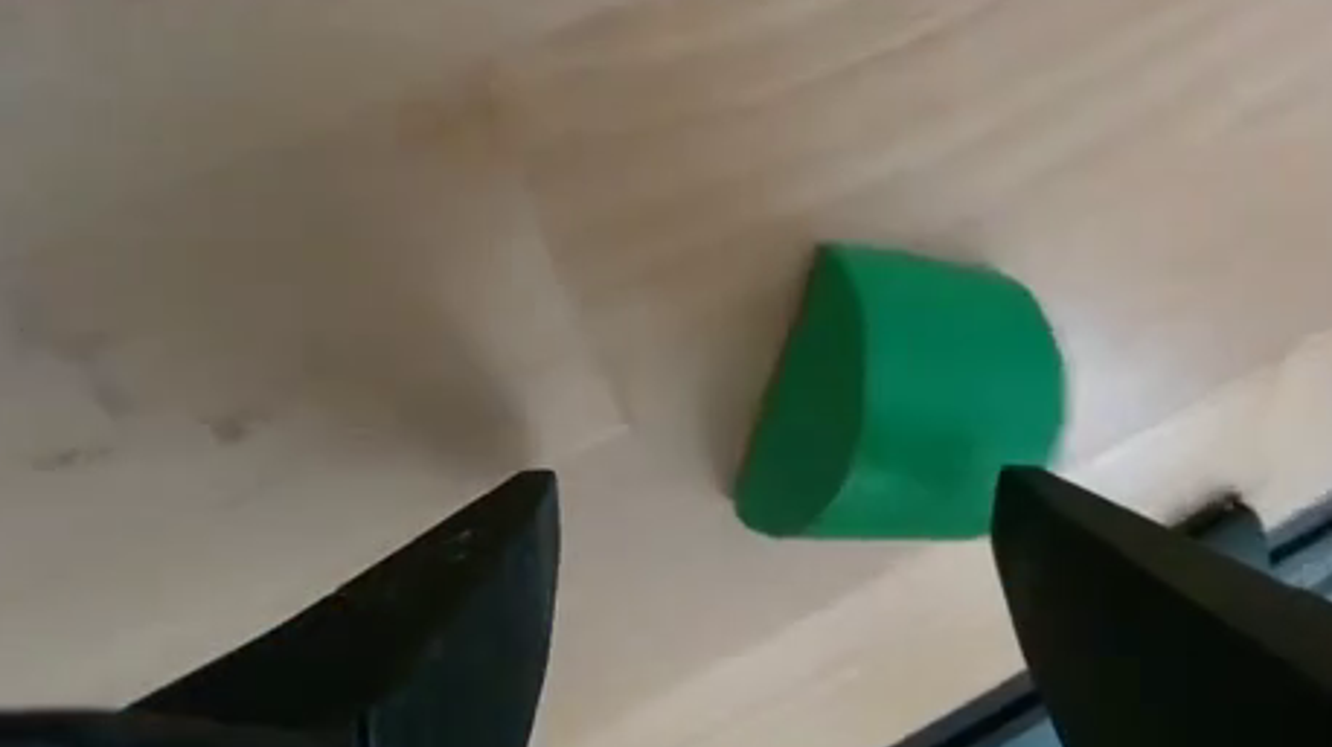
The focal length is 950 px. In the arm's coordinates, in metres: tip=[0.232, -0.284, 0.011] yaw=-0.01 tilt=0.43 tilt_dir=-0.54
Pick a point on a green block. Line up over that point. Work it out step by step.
Green block: at (917, 382)
Where the gripper would land: (709, 430)
Gap right in the picture ≈ 0.019 m
Gap up in the picture ≈ 0.014 m
Picture right, in the arm's axes = (cos(yaw), sin(yaw)) = (cos(-0.01), sin(-0.01)) = (1.000, -0.010)
Picture up, in the arm's axes = (-sin(yaw), cos(yaw)) = (0.010, 1.000)
Move = gap right × picture right + gap up × picture up = 0.019 × (1.000, -0.010) + 0.014 × (0.010, 1.000) = (0.019, 0.014) m
New position = tip + move = (0.232, -0.284) + (0.019, 0.014) = (0.251, -0.270) m
Distance to move = √(0.019² + 0.014²) = 0.024 m
Lined up before the move (within 0.02 m)? 0.024 ≥ 0.02, so no
